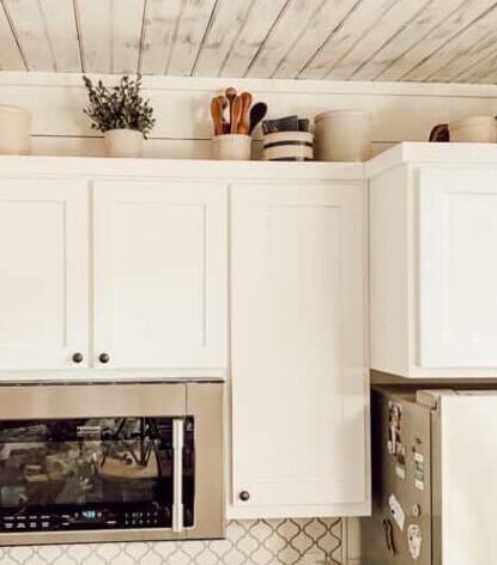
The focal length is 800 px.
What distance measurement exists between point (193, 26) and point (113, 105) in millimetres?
389

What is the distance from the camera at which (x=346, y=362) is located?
220 cm

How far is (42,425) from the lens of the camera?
6.62 ft

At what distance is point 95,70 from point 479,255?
1195 millimetres

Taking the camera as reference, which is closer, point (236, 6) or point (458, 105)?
point (236, 6)

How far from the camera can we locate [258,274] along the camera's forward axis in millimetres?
2168

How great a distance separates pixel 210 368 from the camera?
2137 millimetres

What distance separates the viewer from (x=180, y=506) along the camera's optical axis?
206cm

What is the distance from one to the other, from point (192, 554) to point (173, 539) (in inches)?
15.1

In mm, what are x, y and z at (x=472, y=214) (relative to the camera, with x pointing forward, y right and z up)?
(2005, 548, 166)

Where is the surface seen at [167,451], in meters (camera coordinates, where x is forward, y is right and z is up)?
(2.08, -0.21, -0.44)

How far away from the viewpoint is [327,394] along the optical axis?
219cm

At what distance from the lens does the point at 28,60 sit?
2219 mm

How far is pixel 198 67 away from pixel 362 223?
25.8 inches

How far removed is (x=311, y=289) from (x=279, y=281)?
0.09m

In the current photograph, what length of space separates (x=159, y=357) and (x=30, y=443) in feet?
1.30

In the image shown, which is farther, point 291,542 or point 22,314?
point 291,542

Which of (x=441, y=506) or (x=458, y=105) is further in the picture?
(x=458, y=105)

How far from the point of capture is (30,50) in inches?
84.2

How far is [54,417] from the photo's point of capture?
2.02m

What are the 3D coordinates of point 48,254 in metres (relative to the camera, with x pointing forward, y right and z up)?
(2.06, -0.52, 0.07)
